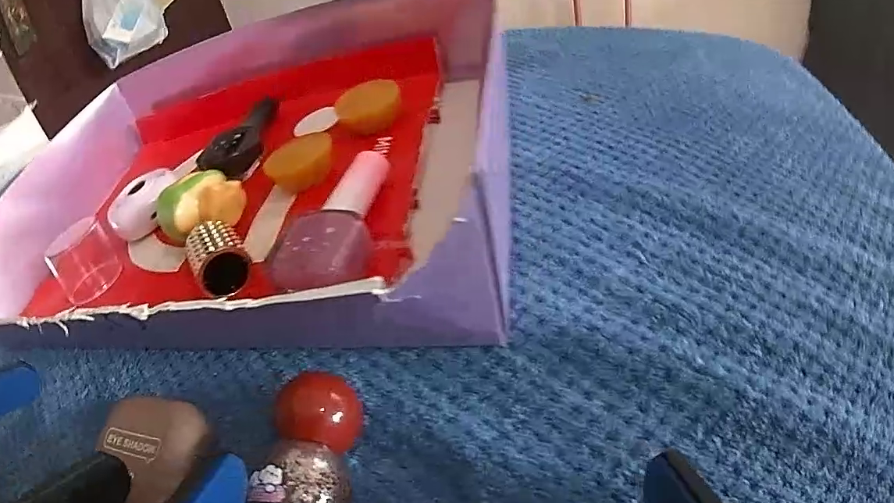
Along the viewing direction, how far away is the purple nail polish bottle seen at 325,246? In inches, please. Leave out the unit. 6.6
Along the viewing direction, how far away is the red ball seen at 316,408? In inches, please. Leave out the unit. 4.8
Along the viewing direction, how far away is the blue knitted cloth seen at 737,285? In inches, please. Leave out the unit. 5.9
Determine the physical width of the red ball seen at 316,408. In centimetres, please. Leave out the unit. 2.5
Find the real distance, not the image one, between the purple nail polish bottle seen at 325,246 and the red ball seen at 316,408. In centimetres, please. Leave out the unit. 6.8
